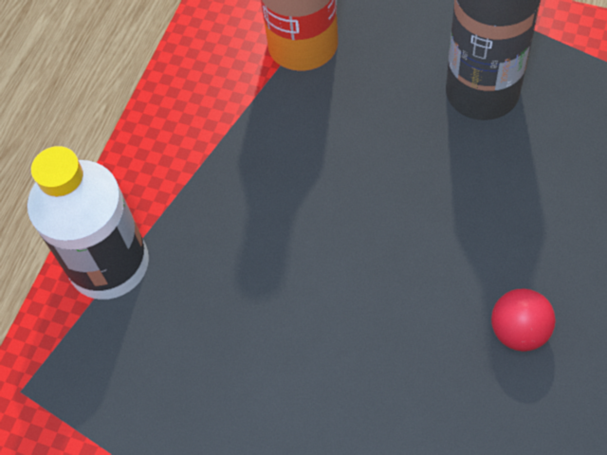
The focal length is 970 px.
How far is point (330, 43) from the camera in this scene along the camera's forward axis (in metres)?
0.796

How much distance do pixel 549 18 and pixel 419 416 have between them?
36.5 centimetres

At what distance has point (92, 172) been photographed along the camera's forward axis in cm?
64.0

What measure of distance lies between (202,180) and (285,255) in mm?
95

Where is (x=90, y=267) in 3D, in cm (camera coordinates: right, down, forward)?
(-14.8, 2.8, 67.4)

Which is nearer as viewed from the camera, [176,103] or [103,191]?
[103,191]

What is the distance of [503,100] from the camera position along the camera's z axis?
0.753 metres

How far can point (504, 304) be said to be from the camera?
0.659m

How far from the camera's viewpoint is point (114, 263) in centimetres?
68.1

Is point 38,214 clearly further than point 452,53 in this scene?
No

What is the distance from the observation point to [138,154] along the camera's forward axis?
30.73 inches

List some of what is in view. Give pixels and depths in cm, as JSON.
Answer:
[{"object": "bottle", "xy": [86, 224], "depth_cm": 63.4}, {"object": "ball", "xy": [523, 319], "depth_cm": 64.8}]

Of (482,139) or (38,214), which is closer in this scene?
(38,214)

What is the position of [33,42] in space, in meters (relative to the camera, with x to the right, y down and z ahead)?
(-0.505, -0.347, 1.814)

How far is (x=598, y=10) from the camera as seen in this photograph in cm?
81.7

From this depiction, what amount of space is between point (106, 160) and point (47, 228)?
0.154 m

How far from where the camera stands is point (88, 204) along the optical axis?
2.070ft

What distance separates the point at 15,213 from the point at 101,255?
3.402 feet
